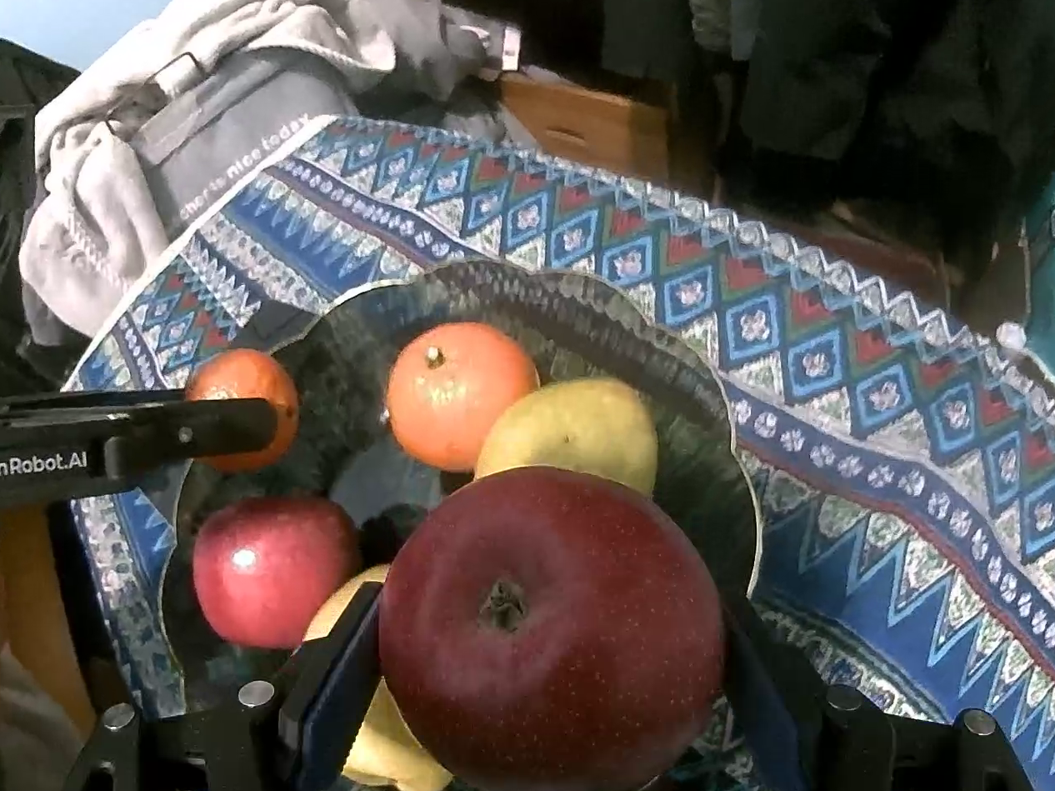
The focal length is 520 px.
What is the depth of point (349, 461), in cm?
24.5
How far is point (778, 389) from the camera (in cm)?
21.1
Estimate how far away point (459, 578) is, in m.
0.085
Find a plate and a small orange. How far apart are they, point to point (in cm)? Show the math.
Plate: pixel (577, 329), depth: about 20.8 cm
Small orange: pixel (452, 382), depth: about 19.3 cm
Offset in the image plane: about 5.4 cm
Depth offset = 20.8 - 19.3 = 1.5 cm
Distance = sqrt(offset in the image plane^2 + depth offset^2) = sqrt(5.4^2 + 1.5^2) = 5.6 cm
